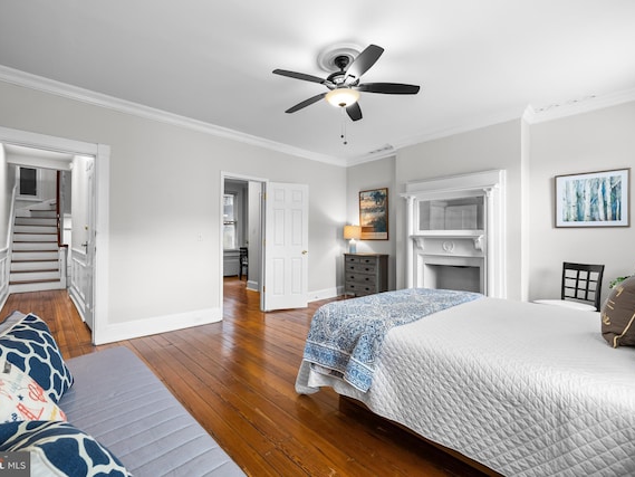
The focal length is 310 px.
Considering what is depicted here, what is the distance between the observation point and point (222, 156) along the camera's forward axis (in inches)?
171

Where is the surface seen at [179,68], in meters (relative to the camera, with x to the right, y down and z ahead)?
(-1.25, -1.54, 2.78)

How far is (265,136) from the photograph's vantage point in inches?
183

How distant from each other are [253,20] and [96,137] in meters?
2.26

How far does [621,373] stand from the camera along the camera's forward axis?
123cm

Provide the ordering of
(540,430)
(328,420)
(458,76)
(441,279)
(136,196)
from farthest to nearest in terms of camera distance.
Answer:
1. (441,279)
2. (136,196)
3. (458,76)
4. (328,420)
5. (540,430)

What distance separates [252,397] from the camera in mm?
2261

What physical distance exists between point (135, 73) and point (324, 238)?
3.86 meters

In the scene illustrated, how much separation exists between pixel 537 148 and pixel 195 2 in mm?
3950

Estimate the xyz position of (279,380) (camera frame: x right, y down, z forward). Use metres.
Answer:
(-0.31, 1.16, 2.53)

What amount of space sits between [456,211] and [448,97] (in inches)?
60.1

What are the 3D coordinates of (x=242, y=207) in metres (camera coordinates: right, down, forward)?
(-2.12, -0.88, 8.70)

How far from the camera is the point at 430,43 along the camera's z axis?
2.46 meters

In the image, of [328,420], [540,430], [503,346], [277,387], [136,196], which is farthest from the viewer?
[136,196]

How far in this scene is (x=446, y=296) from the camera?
2.64 meters

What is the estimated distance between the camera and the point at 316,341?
6.77ft

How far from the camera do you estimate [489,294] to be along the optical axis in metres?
3.88

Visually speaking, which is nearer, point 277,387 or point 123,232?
point 277,387

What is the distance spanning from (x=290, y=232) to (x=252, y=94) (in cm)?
233

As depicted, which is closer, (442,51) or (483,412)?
(483,412)

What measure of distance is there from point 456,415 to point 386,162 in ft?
15.3

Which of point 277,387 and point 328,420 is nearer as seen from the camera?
point 328,420

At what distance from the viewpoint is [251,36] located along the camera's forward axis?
235cm
